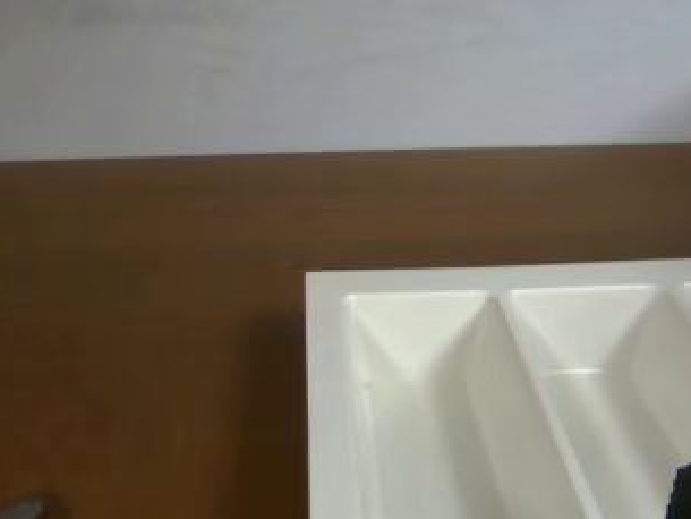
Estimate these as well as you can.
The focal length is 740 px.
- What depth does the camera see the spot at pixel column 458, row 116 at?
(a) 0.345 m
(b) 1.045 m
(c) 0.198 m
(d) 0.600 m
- d
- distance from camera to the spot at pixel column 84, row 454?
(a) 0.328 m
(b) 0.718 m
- a
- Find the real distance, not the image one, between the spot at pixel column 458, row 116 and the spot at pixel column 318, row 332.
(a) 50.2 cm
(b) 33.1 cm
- b
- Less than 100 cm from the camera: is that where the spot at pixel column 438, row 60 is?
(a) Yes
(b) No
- a
